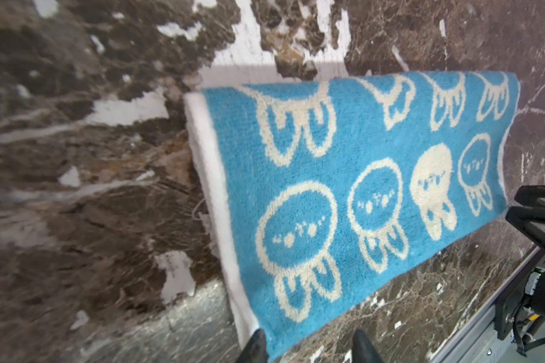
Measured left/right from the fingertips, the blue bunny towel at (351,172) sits 26 millimetres to the right.
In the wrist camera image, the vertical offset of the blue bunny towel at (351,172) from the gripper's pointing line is 43 millimetres up.
